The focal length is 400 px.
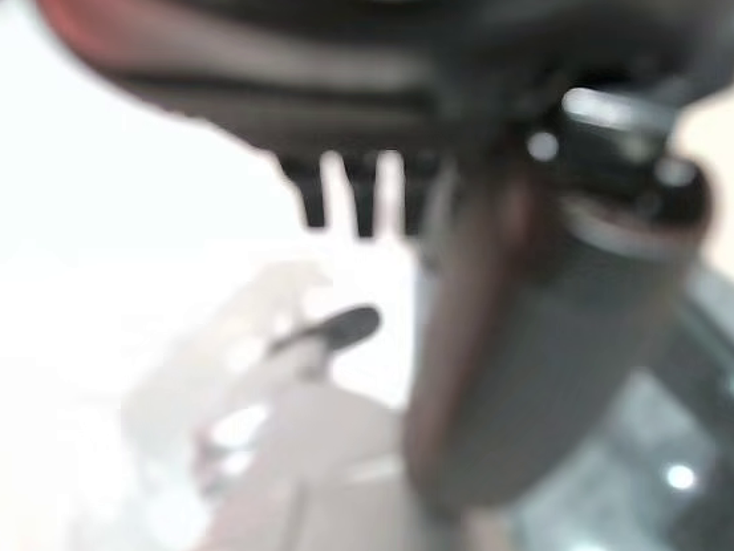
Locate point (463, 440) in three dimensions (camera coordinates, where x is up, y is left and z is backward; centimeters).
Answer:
(-2.9, -1.7, -7.0)

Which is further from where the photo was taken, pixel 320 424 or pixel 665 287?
pixel 320 424

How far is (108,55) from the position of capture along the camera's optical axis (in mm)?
51

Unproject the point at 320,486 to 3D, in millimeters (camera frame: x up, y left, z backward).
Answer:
(-76, 16, -146)

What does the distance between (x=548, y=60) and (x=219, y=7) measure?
3.6cm

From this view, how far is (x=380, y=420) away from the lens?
6.44 inches

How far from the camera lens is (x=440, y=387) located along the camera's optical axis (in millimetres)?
70

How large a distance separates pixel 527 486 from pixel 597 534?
18.1 centimetres

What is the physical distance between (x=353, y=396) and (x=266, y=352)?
36.5 centimetres

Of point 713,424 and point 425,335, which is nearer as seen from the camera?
point 425,335

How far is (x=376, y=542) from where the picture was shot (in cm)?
11.7

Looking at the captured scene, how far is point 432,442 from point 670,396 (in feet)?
0.681

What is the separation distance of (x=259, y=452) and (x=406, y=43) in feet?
0.616

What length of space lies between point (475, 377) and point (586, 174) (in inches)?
1.31

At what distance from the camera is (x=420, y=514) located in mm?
118

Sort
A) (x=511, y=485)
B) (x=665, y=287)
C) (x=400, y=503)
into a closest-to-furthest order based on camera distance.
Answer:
(x=665, y=287) < (x=511, y=485) < (x=400, y=503)

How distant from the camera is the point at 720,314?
210mm

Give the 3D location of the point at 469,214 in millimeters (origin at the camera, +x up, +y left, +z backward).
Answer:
(9, -15, -60)

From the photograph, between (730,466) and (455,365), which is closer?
(455,365)

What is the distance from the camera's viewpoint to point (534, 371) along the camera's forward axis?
0.188ft

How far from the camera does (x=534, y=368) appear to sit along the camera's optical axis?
0.186 feet

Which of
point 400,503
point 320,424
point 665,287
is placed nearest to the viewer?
point 665,287

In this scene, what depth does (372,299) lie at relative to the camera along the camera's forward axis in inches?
22.08
